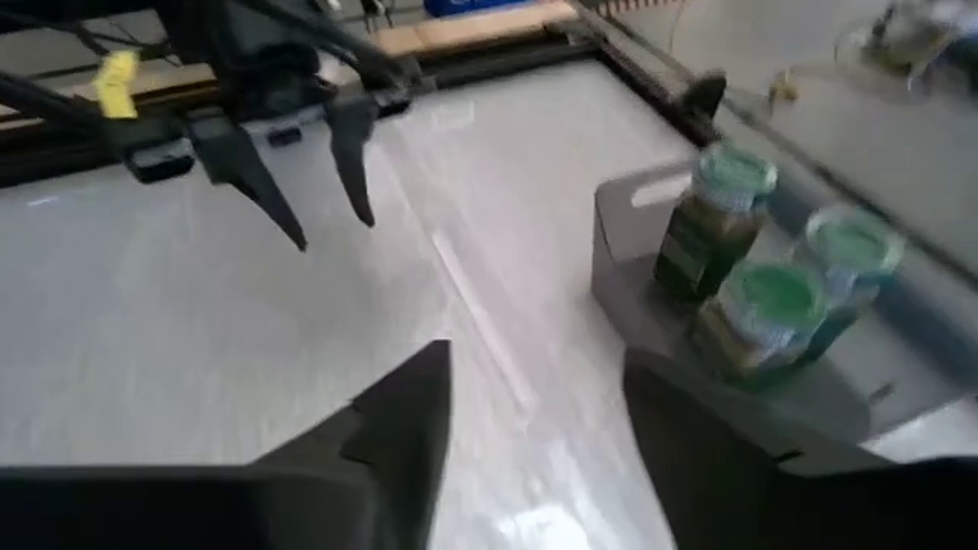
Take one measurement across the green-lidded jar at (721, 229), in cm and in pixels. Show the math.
Actual size ≈ 5.2 cm
Edges: (676, 207), (752, 244)
Size in pixels = √((752 − 676)² + (244 − 207)²) = 85 px
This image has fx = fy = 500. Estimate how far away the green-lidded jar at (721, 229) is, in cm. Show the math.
Distance = focal length × actual size / size in pixels = 500 × 5.2 / 85 = 30.6 cm
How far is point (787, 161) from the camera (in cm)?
49.1
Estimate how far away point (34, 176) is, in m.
0.451
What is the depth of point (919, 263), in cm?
40.5
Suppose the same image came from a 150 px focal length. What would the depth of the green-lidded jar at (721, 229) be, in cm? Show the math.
Distance = focal length × actual size / size in pixels = 150 × 5.2 / 85 = 9.2 cm
